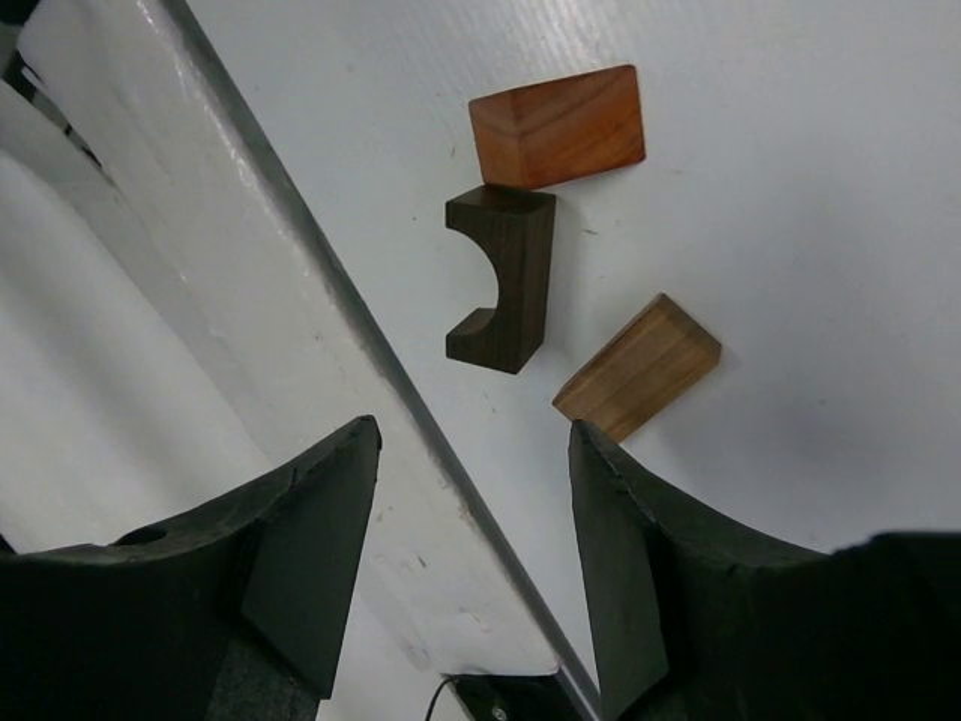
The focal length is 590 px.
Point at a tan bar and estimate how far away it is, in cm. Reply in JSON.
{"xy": [638, 367], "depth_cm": 20.9}
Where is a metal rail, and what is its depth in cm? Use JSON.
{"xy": [301, 256], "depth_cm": 26.4}
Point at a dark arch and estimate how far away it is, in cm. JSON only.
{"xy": [505, 278], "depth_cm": 19.9}
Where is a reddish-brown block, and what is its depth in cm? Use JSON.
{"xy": [559, 125], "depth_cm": 17.8}
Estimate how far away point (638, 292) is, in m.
0.21
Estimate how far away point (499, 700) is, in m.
0.35
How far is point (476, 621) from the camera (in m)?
0.33
